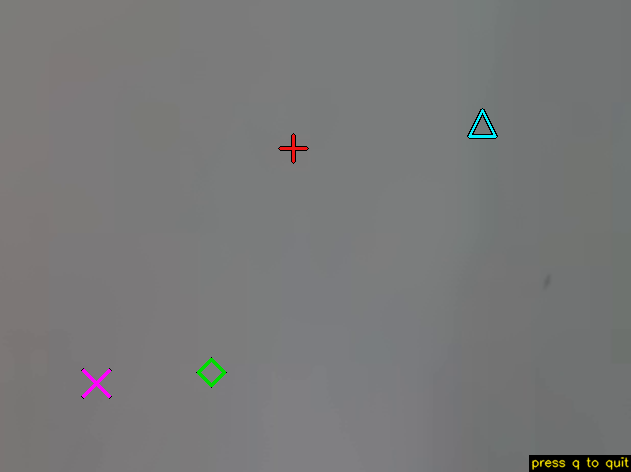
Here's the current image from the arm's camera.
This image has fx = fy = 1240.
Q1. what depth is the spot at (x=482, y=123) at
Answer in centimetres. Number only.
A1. 46.5

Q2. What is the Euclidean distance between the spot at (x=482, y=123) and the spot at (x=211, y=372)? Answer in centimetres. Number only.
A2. 13.6

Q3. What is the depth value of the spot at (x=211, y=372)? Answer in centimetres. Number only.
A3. 44.2

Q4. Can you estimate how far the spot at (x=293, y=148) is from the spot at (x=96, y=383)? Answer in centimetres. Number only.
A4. 10.4

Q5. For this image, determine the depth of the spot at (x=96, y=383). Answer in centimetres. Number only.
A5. 43.2

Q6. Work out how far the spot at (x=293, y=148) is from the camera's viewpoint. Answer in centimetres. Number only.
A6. 44.2

